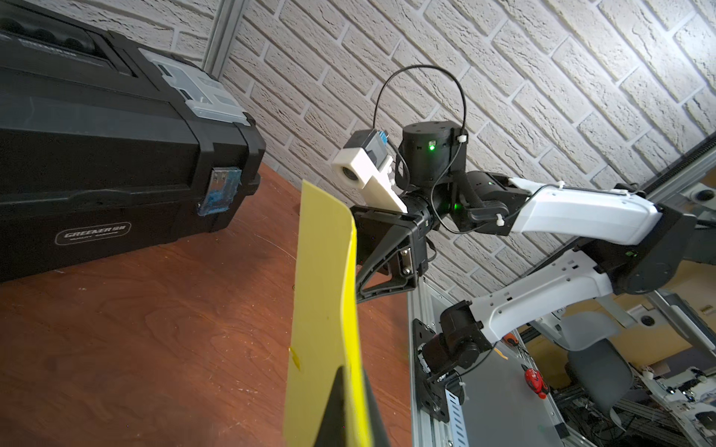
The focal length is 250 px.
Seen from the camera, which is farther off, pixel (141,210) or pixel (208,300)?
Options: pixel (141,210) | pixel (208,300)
pixel (208,300)
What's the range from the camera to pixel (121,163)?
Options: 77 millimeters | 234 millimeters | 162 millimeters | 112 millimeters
234 millimeters
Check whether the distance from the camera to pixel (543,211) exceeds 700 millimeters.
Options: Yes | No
No
